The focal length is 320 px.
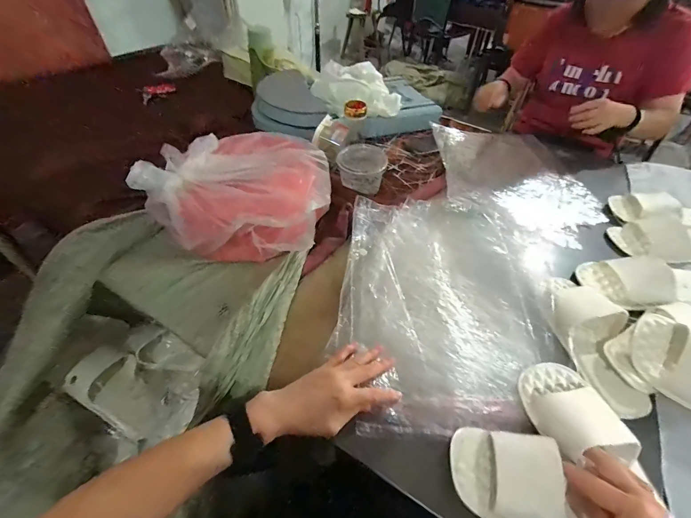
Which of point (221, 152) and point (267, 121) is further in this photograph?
point (267, 121)

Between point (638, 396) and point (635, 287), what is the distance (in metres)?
0.194

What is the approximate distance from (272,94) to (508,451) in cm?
90.3

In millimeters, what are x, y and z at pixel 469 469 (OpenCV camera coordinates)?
(151, 256, 392)

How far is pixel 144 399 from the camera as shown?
676mm

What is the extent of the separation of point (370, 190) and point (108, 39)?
64.28 inches

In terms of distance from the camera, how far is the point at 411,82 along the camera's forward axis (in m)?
2.178

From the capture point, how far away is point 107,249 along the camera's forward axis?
0.626 meters

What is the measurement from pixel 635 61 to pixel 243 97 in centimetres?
124.7

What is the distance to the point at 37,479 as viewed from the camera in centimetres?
56.3

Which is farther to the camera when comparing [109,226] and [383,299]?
[109,226]

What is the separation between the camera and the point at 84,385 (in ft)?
2.132

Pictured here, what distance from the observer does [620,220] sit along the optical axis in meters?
0.674

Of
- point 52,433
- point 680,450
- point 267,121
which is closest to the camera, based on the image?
point 680,450

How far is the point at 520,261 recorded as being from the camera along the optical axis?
0.564m

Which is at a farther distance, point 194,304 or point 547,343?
point 194,304

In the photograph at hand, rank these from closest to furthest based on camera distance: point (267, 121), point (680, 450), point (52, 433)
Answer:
point (680, 450) → point (52, 433) → point (267, 121)

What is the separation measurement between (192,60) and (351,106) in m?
0.649

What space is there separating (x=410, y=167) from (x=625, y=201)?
18.54 inches

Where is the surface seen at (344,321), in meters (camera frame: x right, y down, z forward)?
(-0.002, 0.103, 0.527)

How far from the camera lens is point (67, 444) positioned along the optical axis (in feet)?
1.947

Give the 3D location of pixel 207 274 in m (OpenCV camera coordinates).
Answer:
(-0.253, 0.028, 0.591)

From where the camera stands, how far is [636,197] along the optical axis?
708 mm
